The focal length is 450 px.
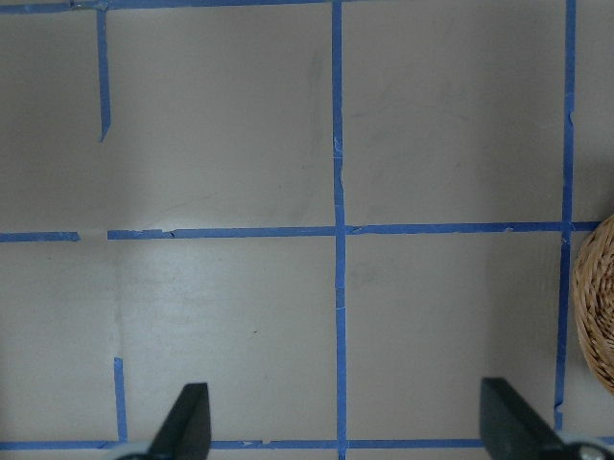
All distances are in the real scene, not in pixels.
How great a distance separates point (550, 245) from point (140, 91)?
1.515 ft

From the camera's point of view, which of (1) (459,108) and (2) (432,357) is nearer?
(1) (459,108)

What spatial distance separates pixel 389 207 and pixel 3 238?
1.378ft

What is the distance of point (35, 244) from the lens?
48.3 cm

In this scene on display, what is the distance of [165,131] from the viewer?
0.468 m

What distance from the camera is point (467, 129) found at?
46.2 centimetres

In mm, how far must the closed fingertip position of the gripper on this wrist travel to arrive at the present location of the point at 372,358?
346

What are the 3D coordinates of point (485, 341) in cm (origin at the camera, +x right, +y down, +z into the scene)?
(19.4, 12.1, 48.6)

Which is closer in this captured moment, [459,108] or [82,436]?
[459,108]

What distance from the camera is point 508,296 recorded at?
48.0 cm

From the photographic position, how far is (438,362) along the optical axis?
490 mm

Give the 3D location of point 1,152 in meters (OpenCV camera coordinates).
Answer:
(-0.327, -0.084, 0.473)

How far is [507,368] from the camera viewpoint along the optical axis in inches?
19.25

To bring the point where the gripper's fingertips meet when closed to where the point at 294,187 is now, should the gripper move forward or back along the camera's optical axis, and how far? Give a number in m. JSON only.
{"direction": "forward", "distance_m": 0.312}

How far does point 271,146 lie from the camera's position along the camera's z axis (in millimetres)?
468

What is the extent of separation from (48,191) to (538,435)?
506 millimetres

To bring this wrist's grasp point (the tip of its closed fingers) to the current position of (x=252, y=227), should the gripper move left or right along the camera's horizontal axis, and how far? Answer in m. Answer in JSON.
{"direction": "left", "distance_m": 0.071}

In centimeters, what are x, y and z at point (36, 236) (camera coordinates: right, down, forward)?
(-29.4, 0.5, 48.2)

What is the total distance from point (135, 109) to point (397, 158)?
0.915 ft

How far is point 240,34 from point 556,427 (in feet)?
1.800

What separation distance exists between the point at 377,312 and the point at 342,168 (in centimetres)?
16.1

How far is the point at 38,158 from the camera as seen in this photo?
47.3 centimetres

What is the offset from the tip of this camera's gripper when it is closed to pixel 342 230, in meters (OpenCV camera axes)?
(0.025, -0.059, 0.316)

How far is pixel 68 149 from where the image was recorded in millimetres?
472
